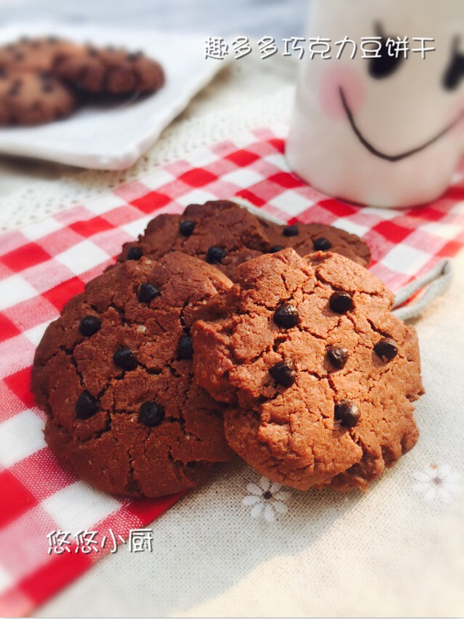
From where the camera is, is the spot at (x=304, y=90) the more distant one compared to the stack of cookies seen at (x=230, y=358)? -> yes
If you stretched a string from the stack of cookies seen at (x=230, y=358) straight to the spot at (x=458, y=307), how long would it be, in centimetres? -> 10.3 centimetres
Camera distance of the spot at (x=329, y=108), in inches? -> 12.2 inches
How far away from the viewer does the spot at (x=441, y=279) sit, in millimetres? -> 286 millimetres
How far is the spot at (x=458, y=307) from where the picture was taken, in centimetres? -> 28.3 centimetres
